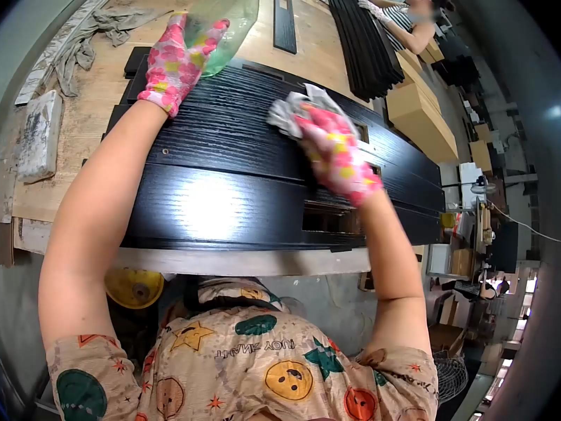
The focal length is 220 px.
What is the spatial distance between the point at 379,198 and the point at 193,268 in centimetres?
40.2

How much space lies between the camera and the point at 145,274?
73.7 cm

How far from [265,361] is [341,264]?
0.525 m

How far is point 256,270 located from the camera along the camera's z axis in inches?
20.08

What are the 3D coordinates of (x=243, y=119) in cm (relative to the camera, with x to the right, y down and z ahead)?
(-5.0, -12.7, 28.0)

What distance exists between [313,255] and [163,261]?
403 mm

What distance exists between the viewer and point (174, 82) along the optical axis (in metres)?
0.180

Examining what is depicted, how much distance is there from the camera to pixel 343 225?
42.6cm

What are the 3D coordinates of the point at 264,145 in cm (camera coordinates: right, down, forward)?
(-2.1, -9.1, 29.4)

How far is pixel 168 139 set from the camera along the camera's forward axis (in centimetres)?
22.9

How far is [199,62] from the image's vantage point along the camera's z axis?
7.25 inches

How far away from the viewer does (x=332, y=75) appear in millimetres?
703

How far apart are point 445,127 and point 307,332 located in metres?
2.766

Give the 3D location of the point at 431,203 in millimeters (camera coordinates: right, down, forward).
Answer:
(1025, -57, 1202)

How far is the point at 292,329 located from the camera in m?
0.223

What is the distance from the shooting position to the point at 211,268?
46.4cm

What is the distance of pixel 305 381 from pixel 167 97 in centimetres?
32.0
